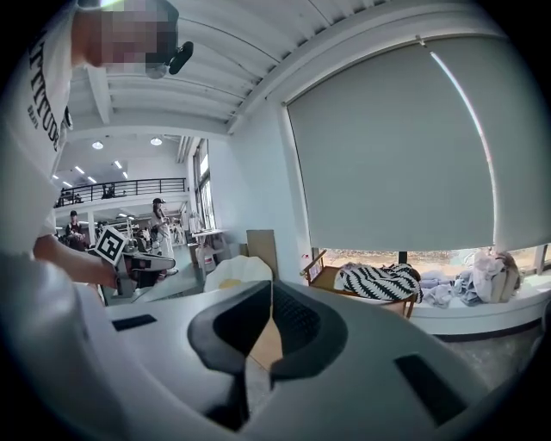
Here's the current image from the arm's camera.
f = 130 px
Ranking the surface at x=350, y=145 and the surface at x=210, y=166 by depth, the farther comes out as the surface at x=210, y=166.
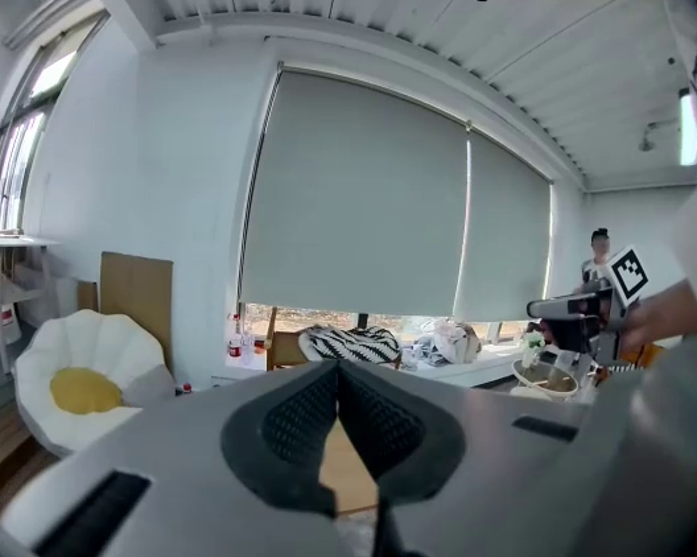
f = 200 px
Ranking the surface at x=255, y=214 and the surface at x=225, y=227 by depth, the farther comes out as the surface at x=255, y=214.
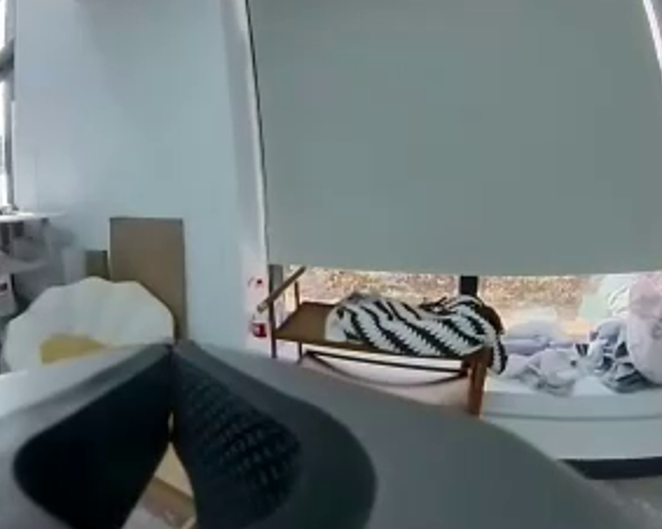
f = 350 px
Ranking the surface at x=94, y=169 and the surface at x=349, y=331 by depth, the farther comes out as the surface at x=94, y=169.
